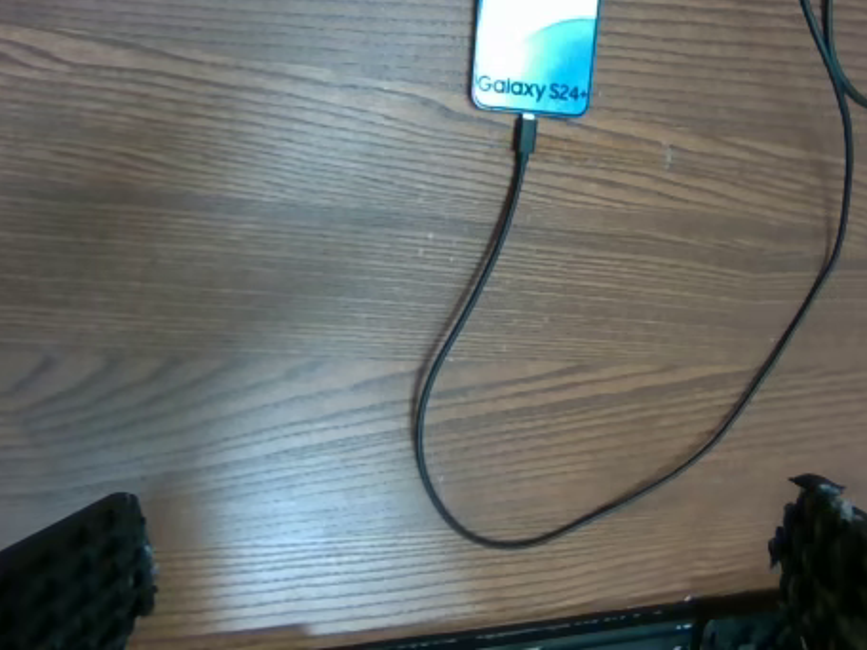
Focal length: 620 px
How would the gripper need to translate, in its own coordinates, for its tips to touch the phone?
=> Right: 5.4 cm, up: 7.6 cm, forward: 32.3 cm.
